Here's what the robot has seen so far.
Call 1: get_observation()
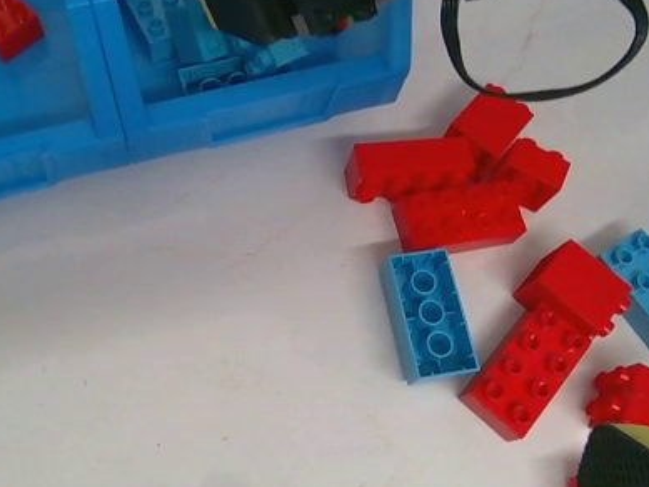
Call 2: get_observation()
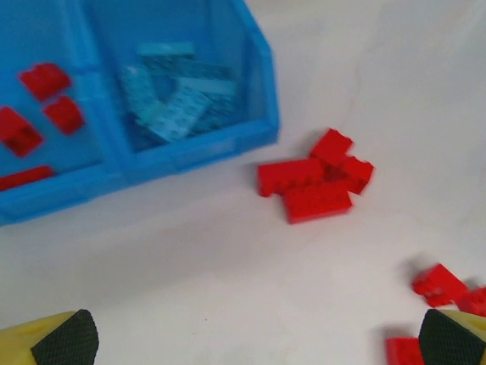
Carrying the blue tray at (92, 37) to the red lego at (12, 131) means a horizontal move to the left in the frame.
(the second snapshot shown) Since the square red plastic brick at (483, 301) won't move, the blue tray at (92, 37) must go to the right in the image to meet it.
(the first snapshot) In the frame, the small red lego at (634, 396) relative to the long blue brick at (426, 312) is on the right.
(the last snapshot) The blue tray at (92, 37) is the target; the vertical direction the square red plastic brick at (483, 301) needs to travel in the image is up.
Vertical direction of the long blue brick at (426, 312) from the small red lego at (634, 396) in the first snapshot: up
